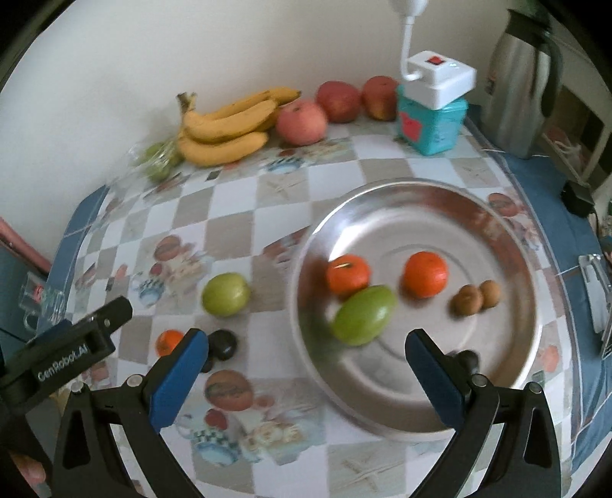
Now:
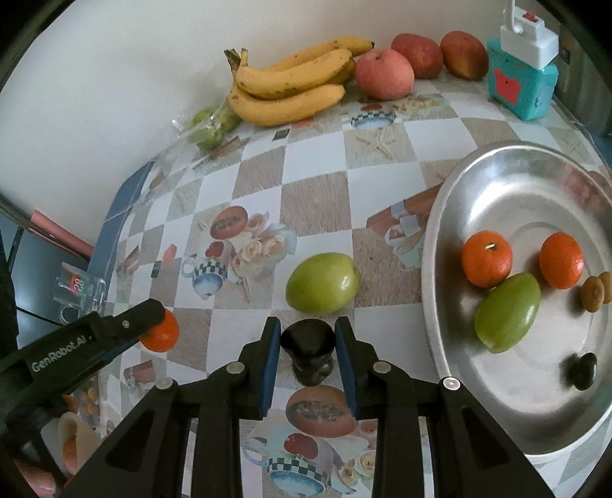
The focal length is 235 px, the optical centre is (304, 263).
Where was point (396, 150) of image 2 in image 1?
[295, 192]
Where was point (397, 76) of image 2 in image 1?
[309, 126]
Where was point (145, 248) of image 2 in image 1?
[101, 265]
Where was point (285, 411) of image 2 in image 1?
[204, 391]
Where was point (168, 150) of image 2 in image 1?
[123, 179]
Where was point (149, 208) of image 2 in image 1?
[105, 230]
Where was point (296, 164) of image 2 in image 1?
[219, 203]
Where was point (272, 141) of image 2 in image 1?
[205, 181]
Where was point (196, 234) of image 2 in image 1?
[143, 256]
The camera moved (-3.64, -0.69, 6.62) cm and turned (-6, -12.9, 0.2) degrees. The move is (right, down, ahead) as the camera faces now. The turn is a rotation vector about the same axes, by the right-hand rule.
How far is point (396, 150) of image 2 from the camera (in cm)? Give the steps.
In image 1: (295, 192)
Lens distortion: too large to triangulate
Depth ≈ 18.6 cm
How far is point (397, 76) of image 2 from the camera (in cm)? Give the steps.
In image 1: (309, 126)
Lens distortion: too large to triangulate
Depth ≈ 17.8 cm
